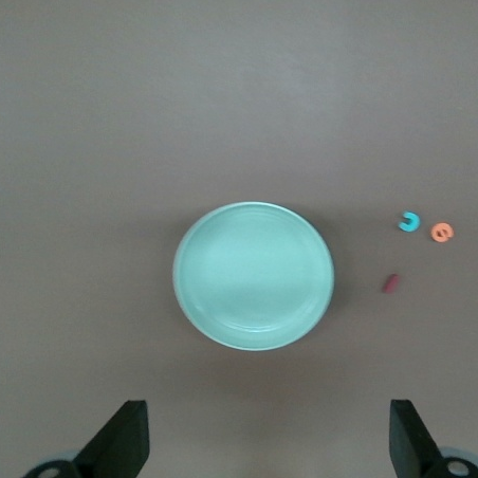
The off-center distance of the green plate at x=252, y=265 from the gripper centerline is 1.9 inches left.
Measured along the approach axis, the fingertips are short of the green plate at x=252, y=265 by 14.6 inches.
